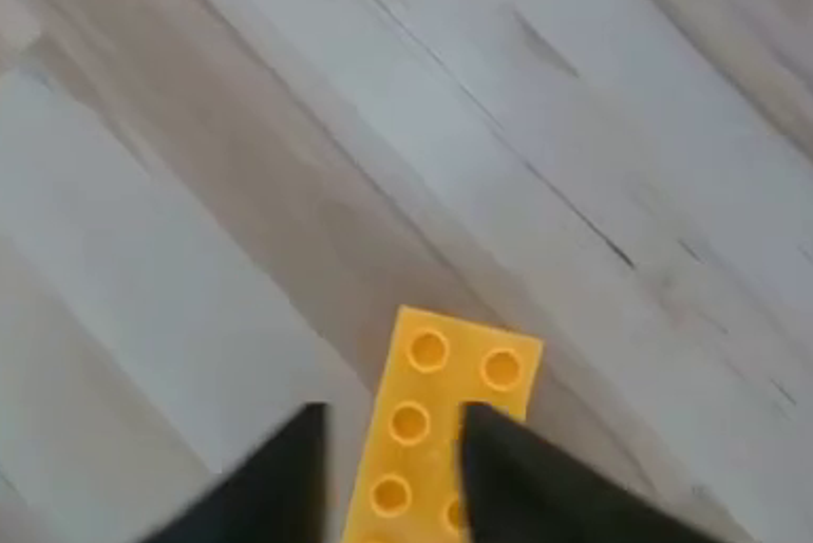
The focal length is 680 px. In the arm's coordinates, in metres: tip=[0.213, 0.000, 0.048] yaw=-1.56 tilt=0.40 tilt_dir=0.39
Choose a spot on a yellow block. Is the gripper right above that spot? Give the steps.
Yellow block: pixel (461, 362)
Going straight down, the gripper lands at: (407, 403)
Error right in the picture ~ 0.011 m
Error up in the picture ~ 0.009 m
Picture right, in the arm's axes = (cos(yaw), sin(yaw)) = (cos(-1.56), sin(-1.56)) = (0.011, -1.000)
Picture up, in the arm's axes = (-sin(yaw), cos(yaw)) = (1.000, 0.011)
Move = error right * picture right + error up * picture up = 0.011 * (0.011, -1.000) + 0.009 * (1.000, 0.011) = (0.009, -0.011) m
New position = tip + move = (0.213, 0.000) + (0.009, -0.011) = (0.222, -0.011) m
Distance to move = sqrt(0.009**2 + (-0.011)**2) = 0.014 m
Lined up (within 0.02 m)? 0.014 < 0.02, so yes
